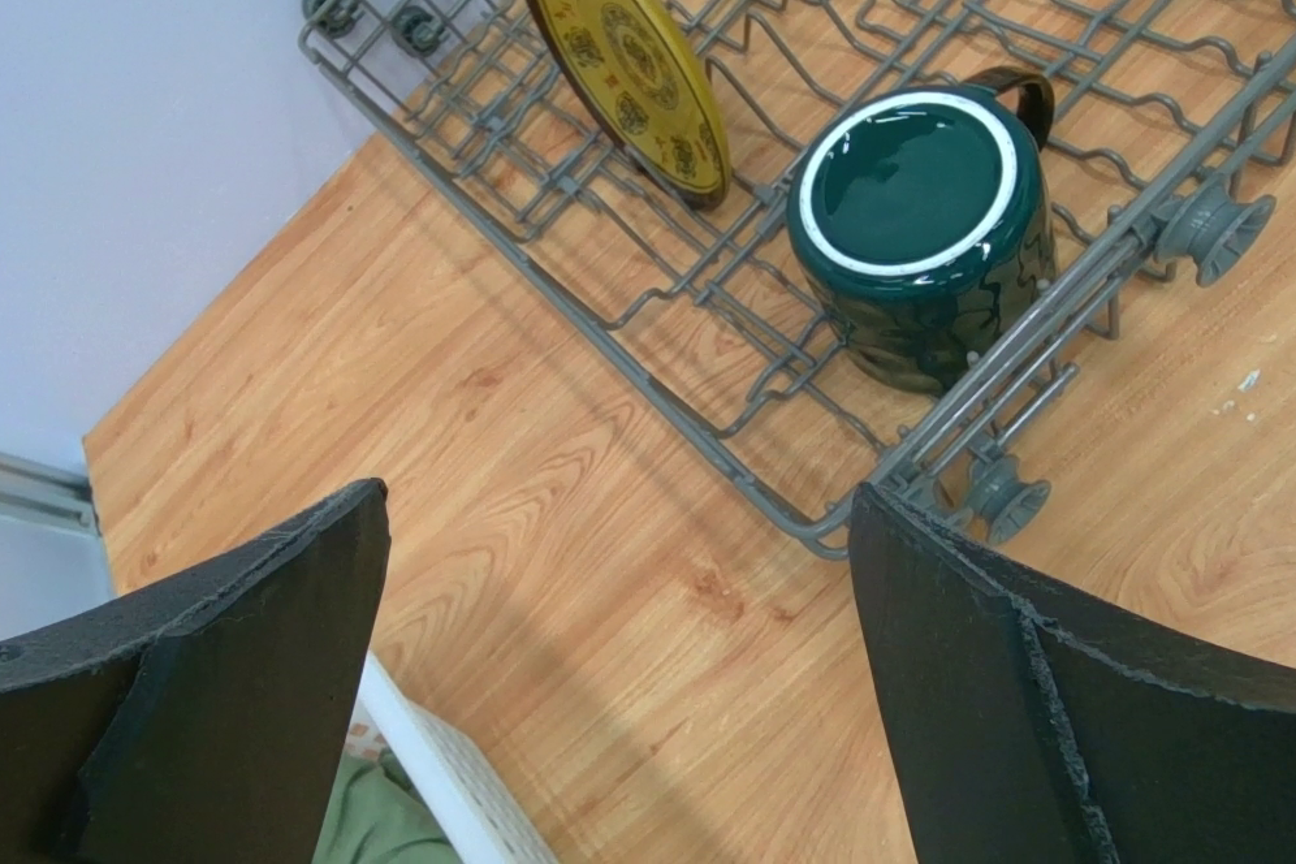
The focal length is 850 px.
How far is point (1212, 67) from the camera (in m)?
0.335
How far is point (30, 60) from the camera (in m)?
0.467
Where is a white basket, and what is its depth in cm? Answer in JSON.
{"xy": [398, 729], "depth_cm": 28.0}
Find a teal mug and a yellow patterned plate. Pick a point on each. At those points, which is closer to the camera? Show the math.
Teal mug: pixel (919, 198), depth ≈ 27.4 cm
Yellow patterned plate: pixel (613, 35), depth ≈ 37.7 cm
Compare the depths: 27.4 < 37.7
Closer to the camera: teal mug
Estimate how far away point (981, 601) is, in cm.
9.4
